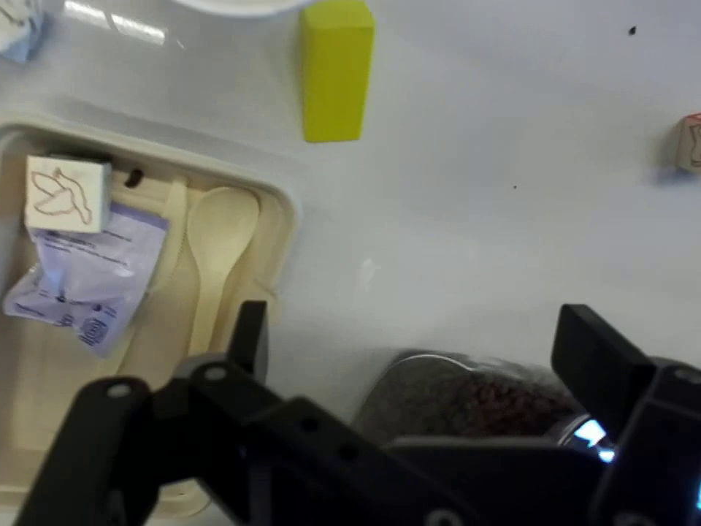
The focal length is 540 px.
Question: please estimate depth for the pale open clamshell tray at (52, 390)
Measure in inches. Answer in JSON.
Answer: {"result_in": 11.6}

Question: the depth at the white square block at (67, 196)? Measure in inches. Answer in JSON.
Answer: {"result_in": 8.7}

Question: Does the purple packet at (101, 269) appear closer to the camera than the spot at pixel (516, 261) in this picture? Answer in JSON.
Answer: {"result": true}

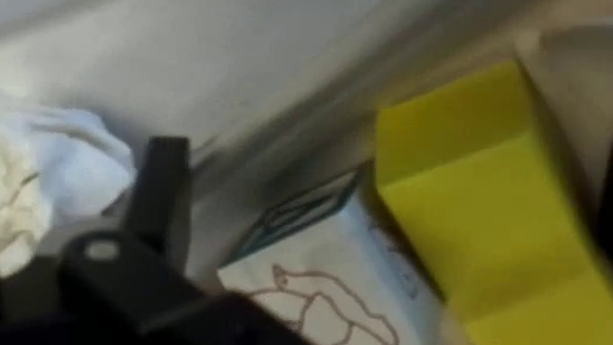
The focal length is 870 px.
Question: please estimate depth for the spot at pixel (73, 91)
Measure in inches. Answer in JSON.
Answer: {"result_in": 7.1}

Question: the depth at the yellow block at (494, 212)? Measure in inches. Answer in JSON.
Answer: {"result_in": 6.2}

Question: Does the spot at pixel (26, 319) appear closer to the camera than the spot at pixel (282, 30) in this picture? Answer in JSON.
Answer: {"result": true}

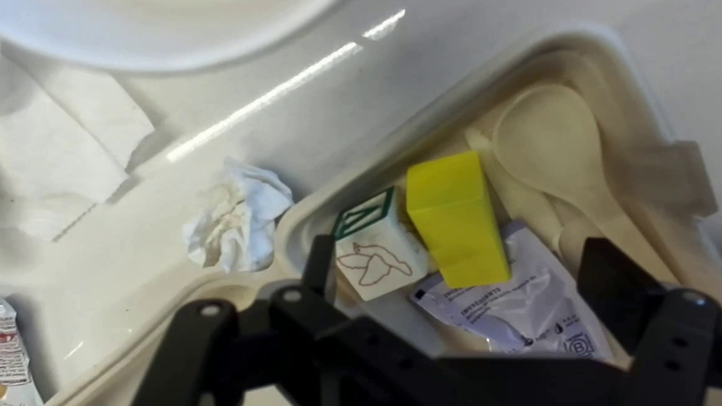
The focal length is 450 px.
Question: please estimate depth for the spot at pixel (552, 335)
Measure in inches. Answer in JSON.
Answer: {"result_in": 8.3}

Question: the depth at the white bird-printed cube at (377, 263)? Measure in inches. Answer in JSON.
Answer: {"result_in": 6.9}

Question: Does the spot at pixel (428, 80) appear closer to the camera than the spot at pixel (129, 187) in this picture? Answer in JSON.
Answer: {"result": true}

